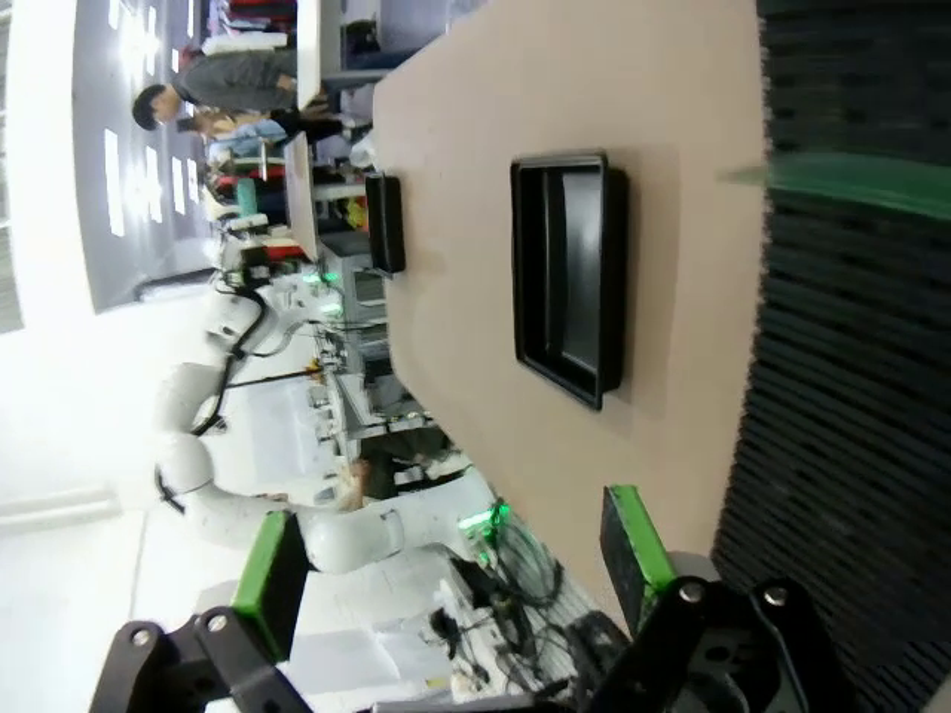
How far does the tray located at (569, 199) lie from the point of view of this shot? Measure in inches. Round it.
approximately 17 inches
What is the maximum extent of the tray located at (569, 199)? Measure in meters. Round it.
approximately 0.19 meters
